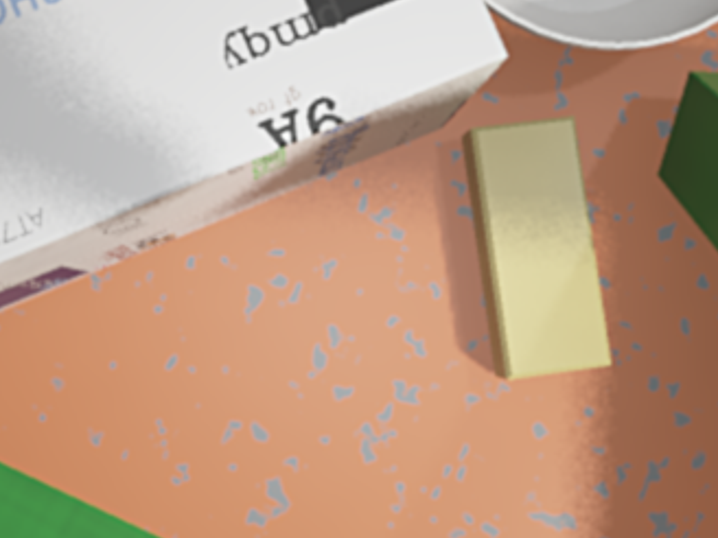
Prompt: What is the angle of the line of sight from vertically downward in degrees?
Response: 6 degrees.

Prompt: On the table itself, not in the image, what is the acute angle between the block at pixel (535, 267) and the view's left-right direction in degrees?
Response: 82 degrees.

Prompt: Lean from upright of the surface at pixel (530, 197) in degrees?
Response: 90 degrees.

